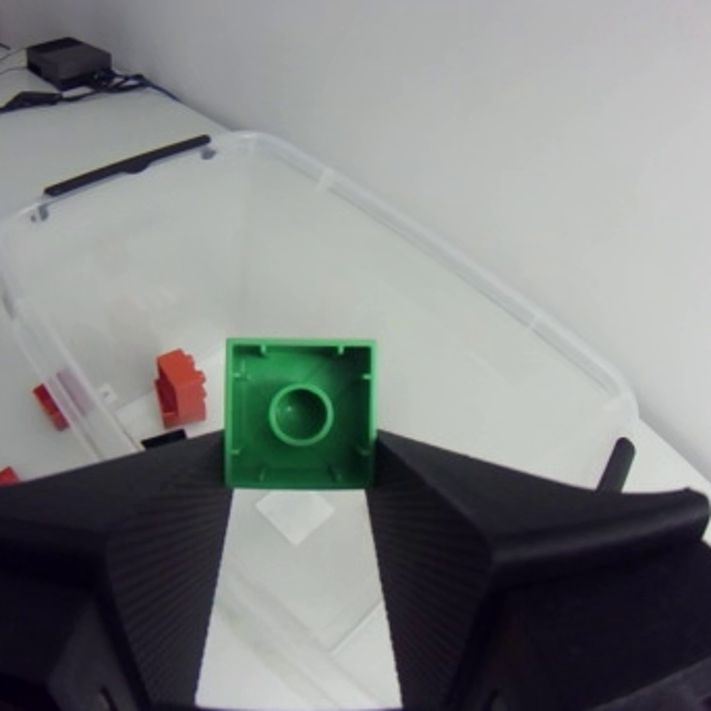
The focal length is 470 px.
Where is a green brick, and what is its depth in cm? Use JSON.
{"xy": [299, 382], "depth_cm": 10.5}
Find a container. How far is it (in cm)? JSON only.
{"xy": [216, 247], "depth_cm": 31.8}
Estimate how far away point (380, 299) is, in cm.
26.8
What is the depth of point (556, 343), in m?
0.203
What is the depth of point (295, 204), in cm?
28.5
